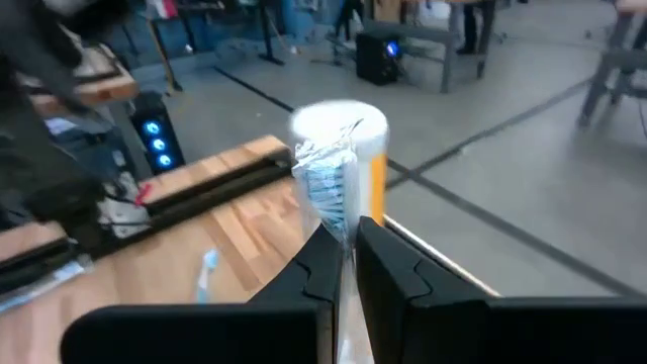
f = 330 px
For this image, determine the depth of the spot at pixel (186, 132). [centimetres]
287.3 centimetres
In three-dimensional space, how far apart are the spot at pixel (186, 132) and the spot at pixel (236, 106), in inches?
25.1 inches
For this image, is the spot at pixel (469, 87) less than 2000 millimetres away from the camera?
nope
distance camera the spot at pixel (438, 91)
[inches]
126.0 inches
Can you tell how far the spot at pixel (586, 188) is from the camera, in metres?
1.853 metres
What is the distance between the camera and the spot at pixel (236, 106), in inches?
130.6 inches
